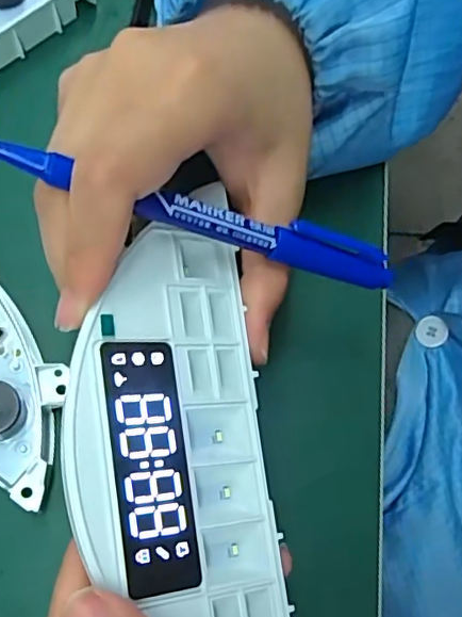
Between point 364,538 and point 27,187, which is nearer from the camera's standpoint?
point 364,538

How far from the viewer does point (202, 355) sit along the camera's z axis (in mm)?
195

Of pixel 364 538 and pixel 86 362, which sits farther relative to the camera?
pixel 364 538

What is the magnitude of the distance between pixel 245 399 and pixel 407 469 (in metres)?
0.23

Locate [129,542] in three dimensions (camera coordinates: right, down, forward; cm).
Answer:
(-2.9, 6.7, 15.9)

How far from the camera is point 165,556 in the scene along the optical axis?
0.16 metres

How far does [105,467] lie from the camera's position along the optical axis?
0.541 feet

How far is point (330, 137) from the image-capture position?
0.25 metres

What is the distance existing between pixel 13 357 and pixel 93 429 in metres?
0.08

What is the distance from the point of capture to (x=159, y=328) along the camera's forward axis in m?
0.19

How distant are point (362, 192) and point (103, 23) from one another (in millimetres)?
151

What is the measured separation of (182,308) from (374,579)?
142 millimetres

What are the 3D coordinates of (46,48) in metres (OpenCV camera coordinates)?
(-0.089, -0.118, 0.310)

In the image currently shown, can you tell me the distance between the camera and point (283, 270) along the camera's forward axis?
0.688 ft

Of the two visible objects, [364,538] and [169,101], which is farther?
[364,538]

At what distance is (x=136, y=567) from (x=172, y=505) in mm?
21

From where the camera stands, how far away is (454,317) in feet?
1.29

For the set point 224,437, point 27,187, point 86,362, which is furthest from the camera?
point 27,187

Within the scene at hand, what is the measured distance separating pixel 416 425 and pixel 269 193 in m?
0.23

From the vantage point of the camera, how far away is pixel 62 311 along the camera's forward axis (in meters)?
0.18

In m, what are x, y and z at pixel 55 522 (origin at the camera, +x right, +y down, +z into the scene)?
(-0.071, 0.088, 0.229)

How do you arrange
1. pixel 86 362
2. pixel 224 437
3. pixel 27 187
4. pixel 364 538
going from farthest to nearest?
pixel 27 187 → pixel 364 538 → pixel 224 437 → pixel 86 362

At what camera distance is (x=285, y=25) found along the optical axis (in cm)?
23.1
